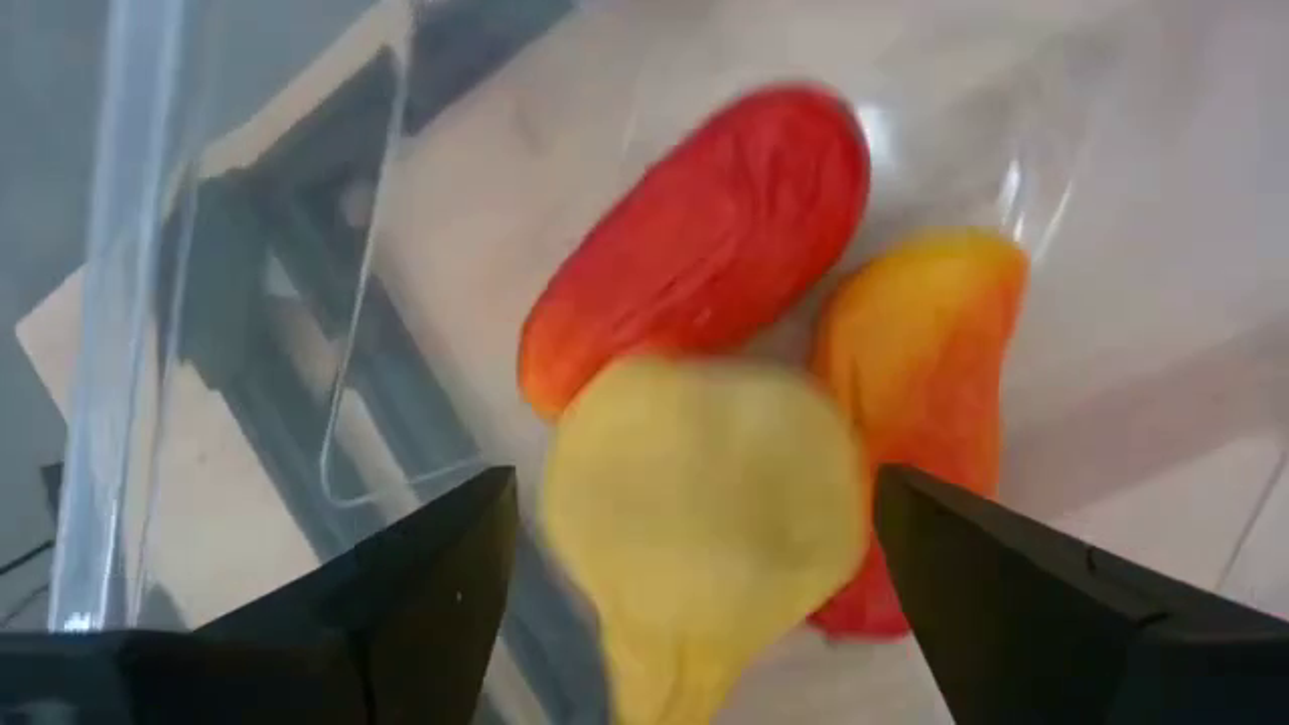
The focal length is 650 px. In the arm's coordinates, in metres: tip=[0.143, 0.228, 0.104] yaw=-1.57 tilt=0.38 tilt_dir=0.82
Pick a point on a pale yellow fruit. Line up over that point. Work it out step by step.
Pale yellow fruit: pixel (695, 504)
Where the gripper would land: (749, 428)
Offset right in the image ~ -0.012 m
Offset up in the image ~ -0.019 m
Image right, in the arm's axes = (cos(yaw), sin(yaw)) = (cos(-1.57), sin(-1.57)) = (0.001, -1.000)
Image up, in the arm's axes = (-sin(yaw), cos(yaw)) = (1.000, 0.001)
Move = offset right * image right + offset up * image up = -0.012 * (0.001, -1.000) + (-0.019) * (1.000, 0.001) = (-0.019, 0.012) m
New position = tip + move = (0.143, 0.228) + (-0.019, 0.012) = (0.124, 0.240) m
Length of the move = sqrt((-0.019)**2 + 0.012**2) = 0.022 m
Lined up before the move (within 0.02 m)? 0.022 >= 0.02, so no
